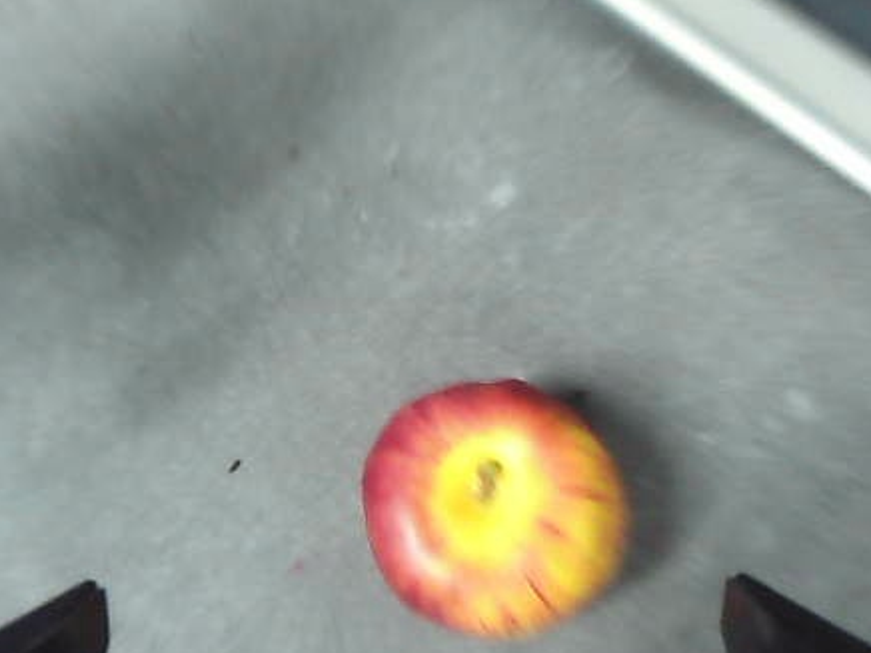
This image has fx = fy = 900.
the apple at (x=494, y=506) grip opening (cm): 7.1
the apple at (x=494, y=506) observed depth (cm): 23.5
